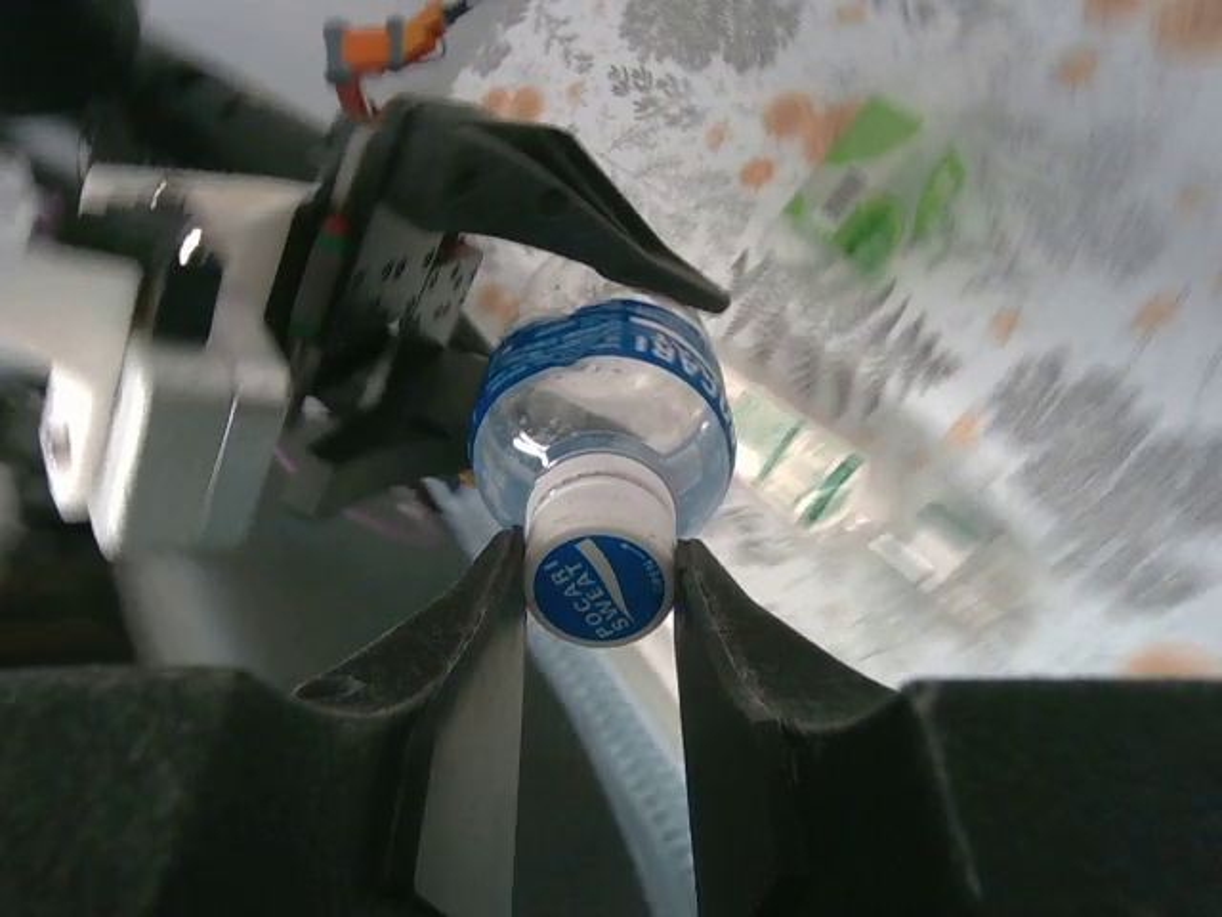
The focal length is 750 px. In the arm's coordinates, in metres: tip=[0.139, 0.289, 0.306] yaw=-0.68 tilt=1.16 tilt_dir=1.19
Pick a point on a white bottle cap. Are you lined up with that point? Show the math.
White bottle cap: at (600, 511)
Going straight down, the gripper lands at: (605, 552)
Gap right in the picture ~ 0.009 m
Gap up in the picture ~ 0.006 m
Picture right, in the arm's axes = (cos(yaw), sin(yaw)) = (cos(-0.68), sin(-0.68)) = (0.778, -0.629)
Picture up, in the arm's axes = (-sin(yaw), cos(yaw)) = (0.629, 0.778)
Move = gap right * picture right + gap up * picture up = 0.009 * (0.778, -0.629) + 0.006 * (0.629, 0.778) = (0.011, -0.001) m
Target = tip + move = (0.139, 0.289) + (0.011, -0.001) = (0.150, 0.288) m
Distance to move = sqrt(0.011**2 + (-0.001)**2) = 0.011 m
Lined up (within 0.02 m)? 0.011 < 0.02, so yes
